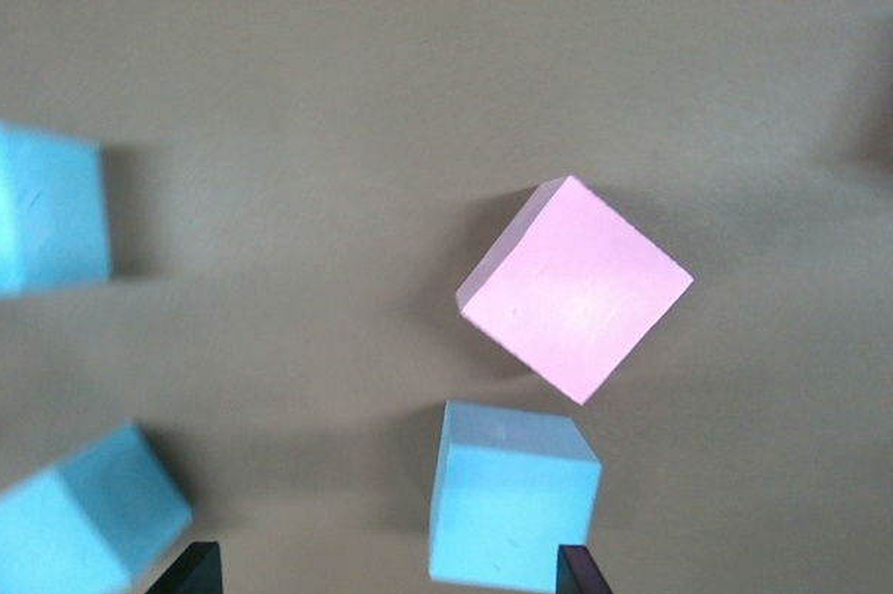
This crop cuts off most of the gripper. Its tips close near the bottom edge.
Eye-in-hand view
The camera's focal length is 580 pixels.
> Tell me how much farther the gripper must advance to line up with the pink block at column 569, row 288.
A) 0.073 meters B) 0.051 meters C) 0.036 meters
B) 0.051 meters
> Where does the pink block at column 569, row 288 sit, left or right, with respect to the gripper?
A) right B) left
A) right
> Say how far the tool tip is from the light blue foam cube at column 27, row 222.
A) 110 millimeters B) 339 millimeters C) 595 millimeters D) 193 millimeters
D) 193 millimeters
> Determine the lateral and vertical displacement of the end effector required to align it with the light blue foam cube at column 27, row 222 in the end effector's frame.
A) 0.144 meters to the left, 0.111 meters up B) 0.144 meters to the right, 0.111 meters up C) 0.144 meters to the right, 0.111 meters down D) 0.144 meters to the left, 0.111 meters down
A) 0.144 meters to the left, 0.111 meters up
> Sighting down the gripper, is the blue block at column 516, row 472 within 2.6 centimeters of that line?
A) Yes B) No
B) No
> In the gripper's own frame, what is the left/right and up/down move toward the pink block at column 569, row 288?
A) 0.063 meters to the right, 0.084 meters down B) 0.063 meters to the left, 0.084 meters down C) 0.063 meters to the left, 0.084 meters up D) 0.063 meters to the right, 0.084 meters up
D) 0.063 meters to the right, 0.084 meters up
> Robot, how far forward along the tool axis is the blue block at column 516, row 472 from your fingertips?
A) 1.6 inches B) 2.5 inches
B) 2.5 inches
